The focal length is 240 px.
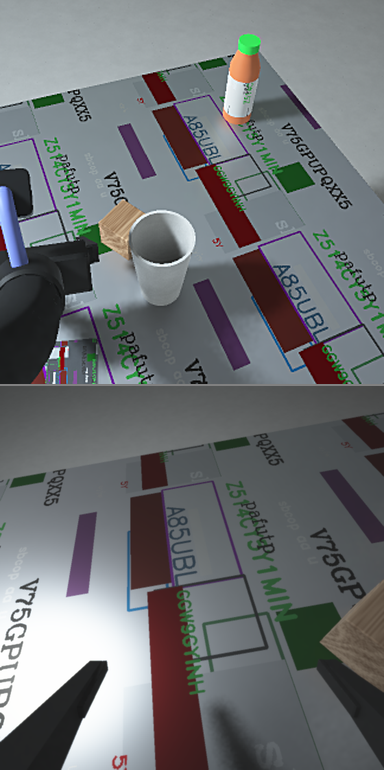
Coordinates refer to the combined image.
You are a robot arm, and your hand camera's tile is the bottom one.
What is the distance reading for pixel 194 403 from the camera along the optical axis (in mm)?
1810

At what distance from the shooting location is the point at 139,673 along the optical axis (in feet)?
0.587

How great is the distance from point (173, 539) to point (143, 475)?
123mm

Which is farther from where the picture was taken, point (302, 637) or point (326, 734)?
point (302, 637)

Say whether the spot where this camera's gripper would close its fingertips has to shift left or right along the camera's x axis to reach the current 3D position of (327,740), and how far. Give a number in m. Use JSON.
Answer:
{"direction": "right", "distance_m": 0.074}

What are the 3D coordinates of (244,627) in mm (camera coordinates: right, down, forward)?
(42, 40, 190)

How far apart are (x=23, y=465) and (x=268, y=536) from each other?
6.296 ft

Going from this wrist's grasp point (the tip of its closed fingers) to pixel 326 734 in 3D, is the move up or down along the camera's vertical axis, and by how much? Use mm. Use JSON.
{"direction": "down", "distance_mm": 56}

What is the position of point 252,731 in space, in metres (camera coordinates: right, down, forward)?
(0.039, 0.099, 0.153)

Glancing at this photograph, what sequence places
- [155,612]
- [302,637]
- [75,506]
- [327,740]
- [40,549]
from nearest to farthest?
[327,740]
[302,637]
[155,612]
[40,549]
[75,506]

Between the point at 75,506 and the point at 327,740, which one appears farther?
the point at 75,506

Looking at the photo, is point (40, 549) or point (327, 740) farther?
point (40, 549)

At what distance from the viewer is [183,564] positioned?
229mm

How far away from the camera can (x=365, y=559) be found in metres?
0.213

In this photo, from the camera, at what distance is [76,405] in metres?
2.003

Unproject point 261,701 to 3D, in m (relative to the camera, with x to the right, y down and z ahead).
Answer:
(0.047, 0.084, 0.162)

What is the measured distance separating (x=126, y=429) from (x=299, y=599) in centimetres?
192.6

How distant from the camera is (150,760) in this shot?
0.150 meters

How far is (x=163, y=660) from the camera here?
0.598ft

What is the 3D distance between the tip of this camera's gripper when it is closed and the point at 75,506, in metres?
0.267

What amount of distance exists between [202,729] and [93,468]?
0.340 metres

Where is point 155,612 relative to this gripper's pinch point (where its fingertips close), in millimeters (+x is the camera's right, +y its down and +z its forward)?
(-42, -12, 88)

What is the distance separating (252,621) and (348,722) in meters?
0.087

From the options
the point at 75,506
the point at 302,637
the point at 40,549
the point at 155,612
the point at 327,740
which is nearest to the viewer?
the point at 327,740

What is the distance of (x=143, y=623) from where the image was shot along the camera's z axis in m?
0.200

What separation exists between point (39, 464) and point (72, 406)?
834 mm

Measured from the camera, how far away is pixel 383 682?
0.485 ft
